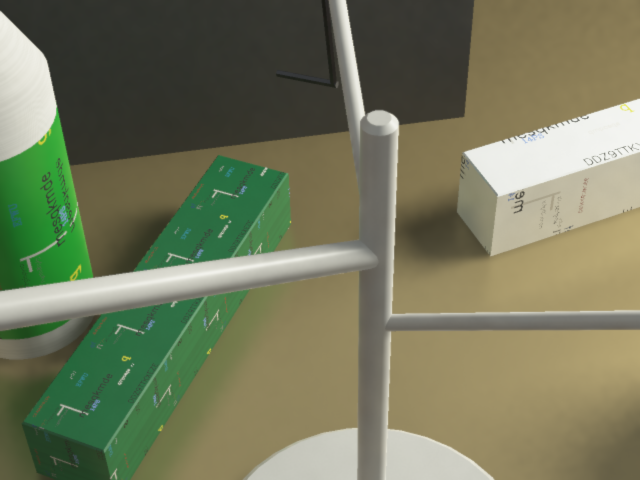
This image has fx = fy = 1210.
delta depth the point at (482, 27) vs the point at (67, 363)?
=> Around 250 millimeters
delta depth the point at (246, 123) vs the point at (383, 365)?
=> Around 297 millimeters
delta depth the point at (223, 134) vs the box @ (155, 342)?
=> Around 153 millimeters
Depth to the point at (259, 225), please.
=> Around 617 millimeters
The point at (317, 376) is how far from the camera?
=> Around 588 millimeters
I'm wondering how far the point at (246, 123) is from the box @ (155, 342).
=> Around 192 millimeters
